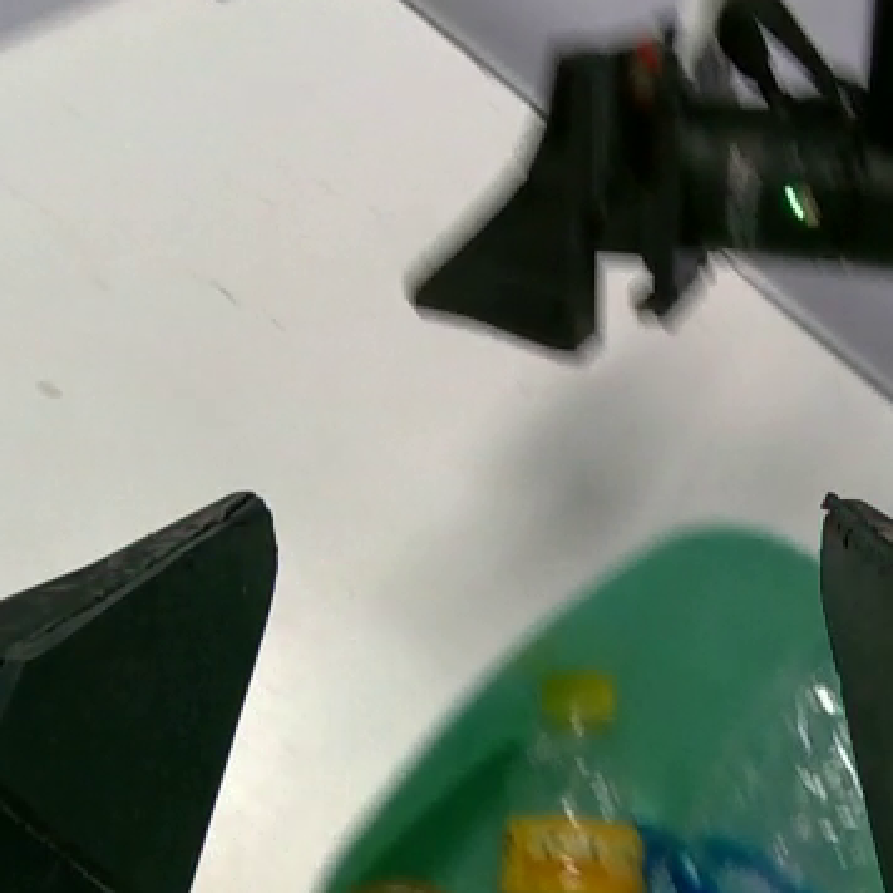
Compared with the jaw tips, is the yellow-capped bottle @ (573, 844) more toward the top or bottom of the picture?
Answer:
bottom
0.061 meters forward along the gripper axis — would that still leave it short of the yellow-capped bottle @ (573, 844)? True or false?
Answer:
false
